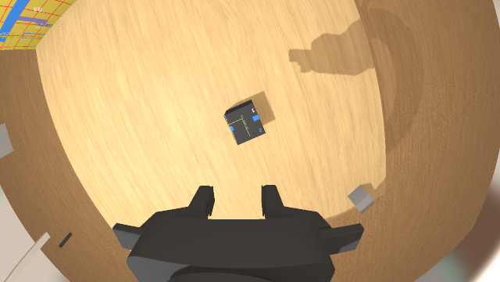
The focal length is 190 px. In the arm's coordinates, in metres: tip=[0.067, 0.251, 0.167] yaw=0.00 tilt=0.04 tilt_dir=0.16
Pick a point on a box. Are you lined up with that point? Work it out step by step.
Box: pixel (244, 122)
Spot straight below the gripper: (239, 122)
Offset right in the image ~ 0.008 m
Offset up in the image ~ -0.001 m
Image right, in the arm's axes = (cos(yaw), sin(yaw)) = (cos(0.00), sin(0.00)) = (1.000, 0.000)
Image up, in the arm's axes = (-sin(yaw), cos(yaw)) = (0.000, 1.000)
Move = offset right * image right + offset up * image up = 0.008 * (1.000, 0.000) + (-0.001) * (0.000, 1.000) = (0.008, -0.001) m
New position = tip + move = (0.067, 0.251) + (0.008, -0.001) = (0.075, 0.250) m
Distance to move = sqrt(0.008**2 + (-0.001)**2) = 0.008 m
Lined up (within 0.02 m)? 0.008 < 0.02, so yes
